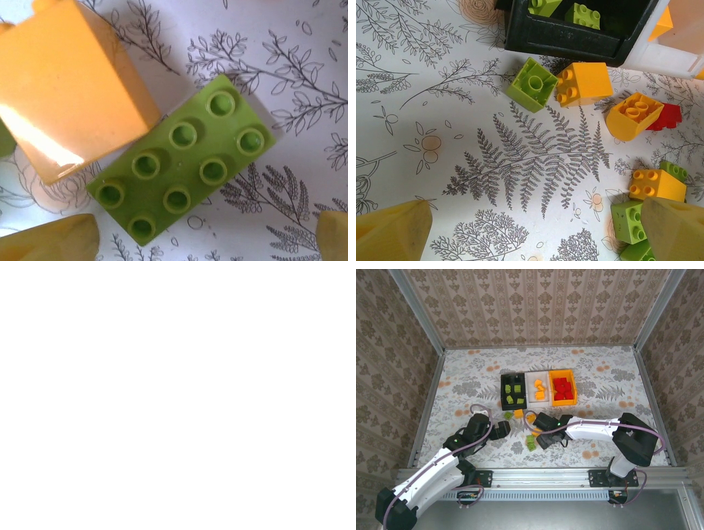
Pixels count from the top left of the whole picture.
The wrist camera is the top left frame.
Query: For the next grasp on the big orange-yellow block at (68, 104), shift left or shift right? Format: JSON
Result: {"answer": "left"}
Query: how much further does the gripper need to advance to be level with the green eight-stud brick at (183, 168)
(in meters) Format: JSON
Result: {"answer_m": 0.009}
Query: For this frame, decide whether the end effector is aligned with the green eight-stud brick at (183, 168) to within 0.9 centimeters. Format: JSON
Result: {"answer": false}
